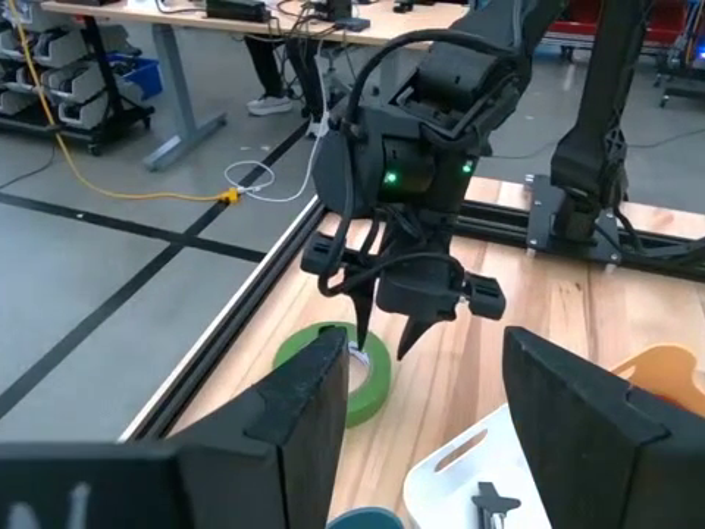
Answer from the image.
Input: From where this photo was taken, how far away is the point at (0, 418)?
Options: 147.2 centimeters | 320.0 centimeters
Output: 147.2 centimeters
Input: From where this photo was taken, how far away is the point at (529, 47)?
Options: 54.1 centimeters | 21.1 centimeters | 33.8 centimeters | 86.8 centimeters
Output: 33.8 centimeters
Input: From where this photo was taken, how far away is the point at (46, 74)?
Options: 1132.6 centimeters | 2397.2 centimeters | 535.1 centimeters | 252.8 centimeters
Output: 252.8 centimeters
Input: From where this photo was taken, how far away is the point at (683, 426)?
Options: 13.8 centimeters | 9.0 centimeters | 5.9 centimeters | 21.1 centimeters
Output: 5.9 centimeters
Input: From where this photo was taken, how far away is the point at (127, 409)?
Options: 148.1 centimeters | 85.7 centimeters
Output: 148.1 centimeters
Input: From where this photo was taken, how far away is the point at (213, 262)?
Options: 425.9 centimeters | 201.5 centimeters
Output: 201.5 centimeters
